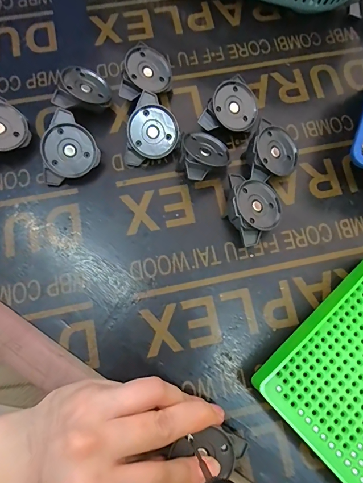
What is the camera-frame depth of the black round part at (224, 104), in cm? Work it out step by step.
Edge pixels: (199, 117), (257, 117)
True size parallel to the image plane: about 5.1 cm
Apparent size = 257 - 199 = 58 px
Focal length: about 320 px
Depth = focal length * true size / apparent size = 320 * 5.1 / 58 = 28.1 cm
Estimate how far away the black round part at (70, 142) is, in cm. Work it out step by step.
Edge pixels: (58, 107), (58, 186)
True size parallel to the image plane: about 6.6 cm
Apparent size = 186 - 107 = 79 px
Depth = focal length * true size / apparent size = 320 * 6.6 / 79 = 26.7 cm
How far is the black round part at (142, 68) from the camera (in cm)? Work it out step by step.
Edge pixels: (139, 42), (139, 95)
True size parallel to the image plane: about 4.8 cm
Apparent size = 95 - 42 = 53 px
Depth = focal length * true size / apparent size = 320 * 4.8 / 53 = 29.0 cm
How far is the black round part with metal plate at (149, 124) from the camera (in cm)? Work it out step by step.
Edge pixels: (144, 90), (144, 162)
True size parallel to the image plane: about 6.1 cm
Apparent size = 162 - 90 = 72 px
Depth = focal length * true size / apparent size = 320 * 6.1 / 72 = 27.1 cm
